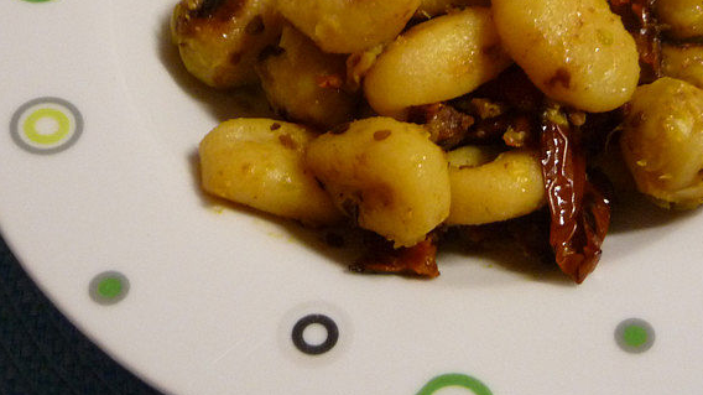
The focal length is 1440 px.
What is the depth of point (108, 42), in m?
0.34
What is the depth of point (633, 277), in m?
0.31
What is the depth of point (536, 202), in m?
0.32
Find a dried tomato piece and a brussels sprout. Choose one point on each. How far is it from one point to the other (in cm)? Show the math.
Dried tomato piece: pixel (572, 198), depth ≈ 32.5 cm
Brussels sprout: pixel (681, 144), depth ≈ 31.4 cm
Offset in the image plane ≈ 2.6 cm
Depth offset = 32.5 - 31.4 = 1.1 cm
Distance = sqrt(offset in the image plane^2 + depth offset^2) = sqrt(2.6^2 + 1.1^2) = 2.8 cm
